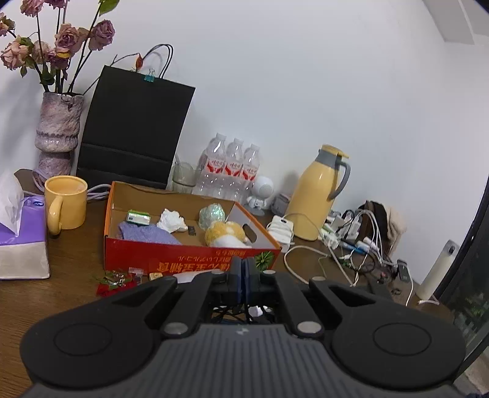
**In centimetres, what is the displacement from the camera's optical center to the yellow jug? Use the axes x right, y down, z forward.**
(23.4, -3.8, 68.7)

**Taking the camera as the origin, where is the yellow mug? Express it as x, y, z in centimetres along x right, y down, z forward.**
(-31.3, -0.5, 31.6)

